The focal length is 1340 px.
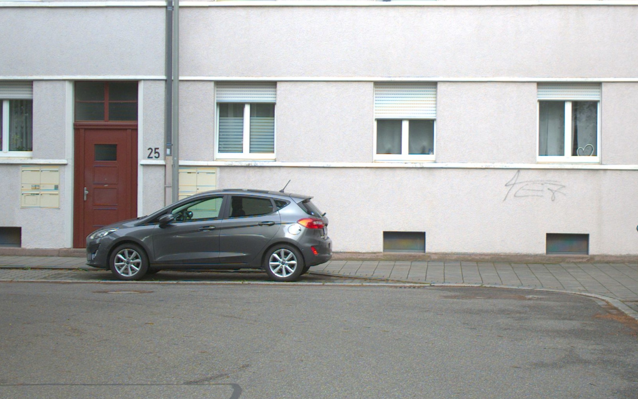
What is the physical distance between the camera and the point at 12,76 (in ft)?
84.4

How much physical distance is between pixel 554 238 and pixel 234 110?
6586 millimetres

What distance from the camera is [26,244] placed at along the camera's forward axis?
25.9m

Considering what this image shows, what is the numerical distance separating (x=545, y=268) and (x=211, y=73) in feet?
23.8

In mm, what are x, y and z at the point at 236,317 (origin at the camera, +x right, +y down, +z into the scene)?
(-924, 1310, 14913)

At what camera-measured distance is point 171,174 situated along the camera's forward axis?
2545 centimetres

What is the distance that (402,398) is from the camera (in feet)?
31.5

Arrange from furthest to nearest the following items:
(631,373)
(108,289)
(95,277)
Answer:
1. (95,277)
2. (108,289)
3. (631,373)

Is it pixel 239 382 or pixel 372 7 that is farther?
pixel 372 7

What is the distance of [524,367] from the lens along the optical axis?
1133 centimetres

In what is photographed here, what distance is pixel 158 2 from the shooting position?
25.4 metres

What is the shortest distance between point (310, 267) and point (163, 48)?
640cm

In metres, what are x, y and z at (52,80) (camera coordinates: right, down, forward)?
(-5.11, -2.26, 25.64)

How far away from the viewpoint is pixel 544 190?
978 inches

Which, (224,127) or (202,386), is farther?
(224,127)

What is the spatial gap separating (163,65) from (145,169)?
2007mm

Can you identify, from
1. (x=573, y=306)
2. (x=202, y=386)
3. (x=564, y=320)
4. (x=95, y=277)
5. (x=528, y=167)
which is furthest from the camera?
(x=528, y=167)

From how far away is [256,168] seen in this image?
25325 millimetres

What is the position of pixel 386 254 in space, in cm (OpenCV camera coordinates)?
(127, 102, 2509)

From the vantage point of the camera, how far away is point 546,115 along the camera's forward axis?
81.5 feet

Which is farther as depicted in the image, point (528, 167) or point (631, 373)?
point (528, 167)

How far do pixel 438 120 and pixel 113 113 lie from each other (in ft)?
23.5

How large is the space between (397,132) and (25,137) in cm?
726
